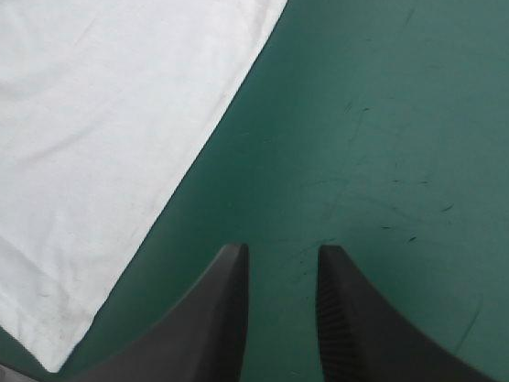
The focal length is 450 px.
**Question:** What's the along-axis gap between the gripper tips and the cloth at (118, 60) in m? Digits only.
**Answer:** 0.304

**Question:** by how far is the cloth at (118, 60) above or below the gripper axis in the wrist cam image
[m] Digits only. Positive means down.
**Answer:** -0.012

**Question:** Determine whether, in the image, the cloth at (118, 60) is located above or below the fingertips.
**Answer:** above

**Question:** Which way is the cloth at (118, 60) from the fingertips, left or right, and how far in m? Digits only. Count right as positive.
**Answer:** -0.143

